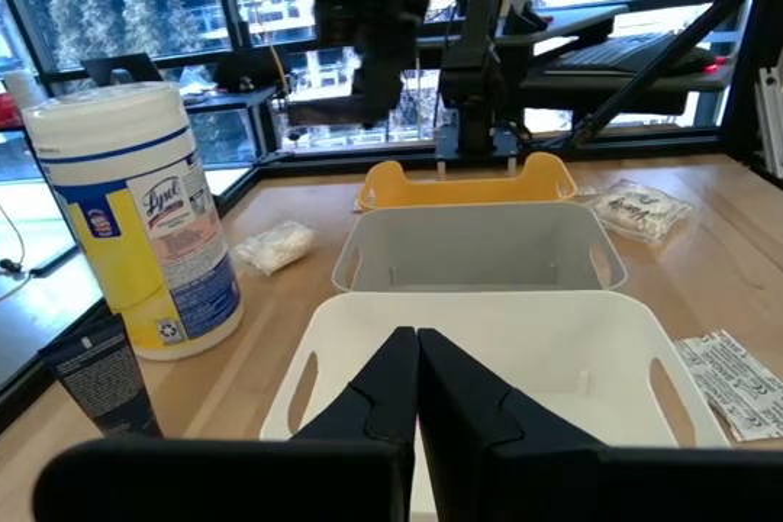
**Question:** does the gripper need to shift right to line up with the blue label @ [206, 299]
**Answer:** no

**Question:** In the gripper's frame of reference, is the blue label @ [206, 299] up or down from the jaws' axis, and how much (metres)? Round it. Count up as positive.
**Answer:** -0.11

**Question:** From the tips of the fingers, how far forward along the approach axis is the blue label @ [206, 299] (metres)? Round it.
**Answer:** 0.26

